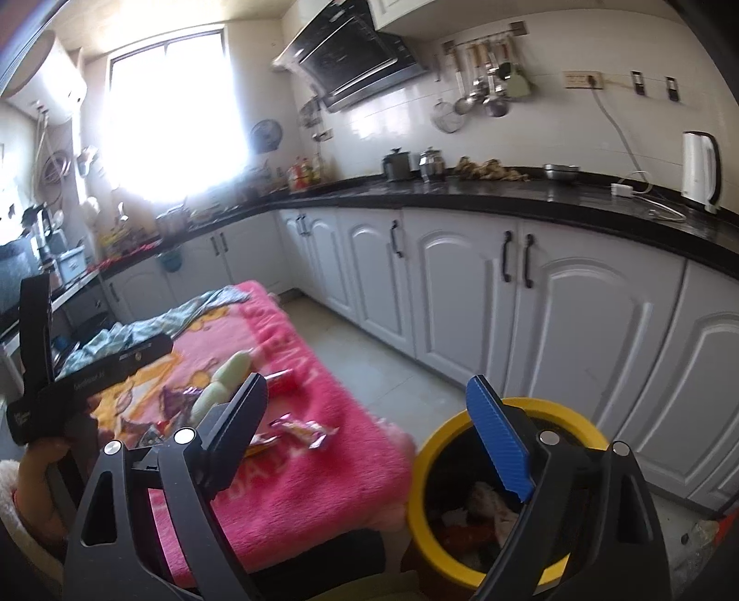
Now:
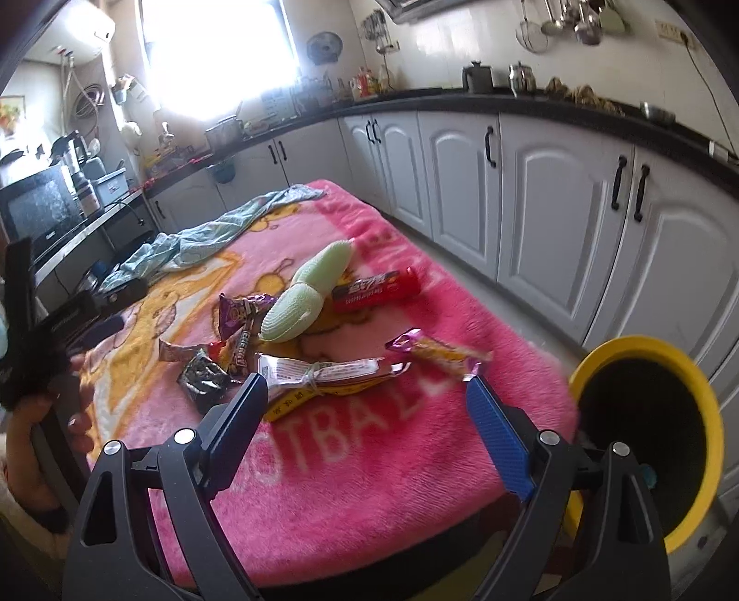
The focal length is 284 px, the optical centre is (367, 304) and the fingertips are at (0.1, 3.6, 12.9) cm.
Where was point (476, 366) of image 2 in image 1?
[321, 438]
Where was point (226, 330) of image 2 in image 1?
[169, 412]
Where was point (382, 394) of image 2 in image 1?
[266, 456]
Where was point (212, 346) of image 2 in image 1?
[160, 424]
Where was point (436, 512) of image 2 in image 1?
[294, 530]
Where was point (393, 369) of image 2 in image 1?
[269, 440]
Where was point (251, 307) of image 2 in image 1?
[186, 397]
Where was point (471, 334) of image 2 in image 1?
[326, 416]
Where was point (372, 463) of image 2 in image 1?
[256, 499]
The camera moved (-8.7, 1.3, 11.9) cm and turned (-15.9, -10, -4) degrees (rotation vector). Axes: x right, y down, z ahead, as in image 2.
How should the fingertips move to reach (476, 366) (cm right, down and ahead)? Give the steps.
Match in image 1: (321, 438)
Lens distortion: too large to triangulate
Estimated depth: about 19.9 cm
Right of the camera: about 8.2 cm
Down from the camera: about 4.7 cm
From the fingertips = (right, down, depth) - fingertips = (8.2, 4.7, 19.9) - (0.1, 3.6, 12.9) = (8.1, 1.1, 7.0) cm
Between the fingers? no
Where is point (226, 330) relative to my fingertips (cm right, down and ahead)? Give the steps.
Match in image 1: (169, 412)
Lens distortion: too large to triangulate
Estimated depth: about 30.7 cm
Right of the camera: about -16.8 cm
Down from the camera: about 3.1 cm
From the fingertips = (right, down, depth) - fingertips = (-16.8, 3.1, 30.7) - (0.1, 3.6, 12.9) = (-16.9, -0.5, 17.8) cm
Between the fingers? no
